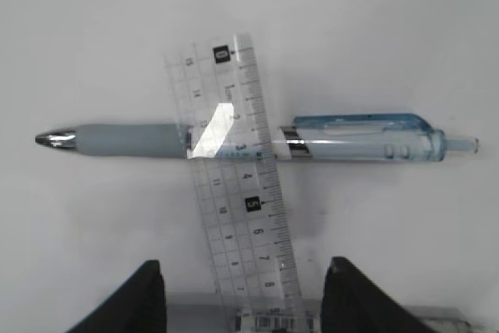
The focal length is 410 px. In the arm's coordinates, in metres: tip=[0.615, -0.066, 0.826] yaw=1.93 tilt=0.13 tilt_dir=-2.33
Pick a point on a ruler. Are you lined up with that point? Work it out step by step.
Ruler: at (248, 216)
Going straight down, the gripper lands at: (244, 230)
Offset right in the image ≈ 0.001 m
Offset up in the image ≈ 0.005 m
Image right, in the arm's axes = (cos(yaw), sin(yaw)) = (cos(1.93), sin(1.93)) = (-0.352, 0.936)
Image up, in the arm's axes = (-sin(yaw), cos(yaw)) = (-0.936, -0.352)
Move = offset right · image right + offset up · image up = 0.001 · (-0.352, 0.936) + 0.005 · (-0.936, -0.352) = (-0.005, -0.001) m
Goal = tip + move = (0.615, -0.066) + (-0.005, -0.001) = (0.610, -0.067) m
Distance to move = √((-0.005)² + (-0.001)²) = 0.005 m
Lined up (within 0.02 m)? 0.005 < 0.02, so yes
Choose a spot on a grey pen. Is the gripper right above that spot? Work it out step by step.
Grey pen: at (218, 321)
Going straight down, the gripper lands at: (244, 230)
Offset right in the image ≈ -0.009 m
Offset up in the image ≈ -0.034 m
Image right, in the arm's axes = (cos(yaw), sin(yaw)) = (cos(1.93), sin(1.93)) = (-0.352, 0.936)
Image up, in the arm's axes = (-sin(yaw), cos(yaw)) = (-0.936, -0.352)
Move = offset right · image right + offset up · image up = -0.009 · (-0.352, 0.936) + (-0.034) · (-0.936, -0.352) = (0.035, 0.004) m
Goal = tip + move = (0.615, -0.066) + (0.035, 0.004) = (0.650, -0.062) m
Distance to move = √(0.035² + 0.004²) = 0.035 m
Lined up (within 0.02 m)? 0.035 ≥ 0.02, so no
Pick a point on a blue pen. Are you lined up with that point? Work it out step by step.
Blue pen: at (156, 141)
Going straight down, the gripper lands at: (244, 230)
Offset right in the image ≈ -0.030 m
Offset up in the image ≈ 0.033 m
Image right, in the arm's axes = (cos(yaw), sin(yaw)) = (cos(1.93), sin(1.93)) = (-0.352, 0.936)
Image up, in the arm's axes = (-sin(yaw), cos(yaw)) = (-0.936, -0.352)
Move = offset right · image right + offset up · image up = -0.030 · (-0.352, 0.936) + 0.033 · (-0.936, -0.352) = (-0.020, -0.040) m
Goal = tip + move = (0.615, -0.066) + (-0.020, -0.040) = (0.595, -0.106) m
Distance to move = √((-0.020)² + (-0.040)²) = 0.045 m
Lined up (within 0.02 m)? 0.045 ≥ 0.02, so no
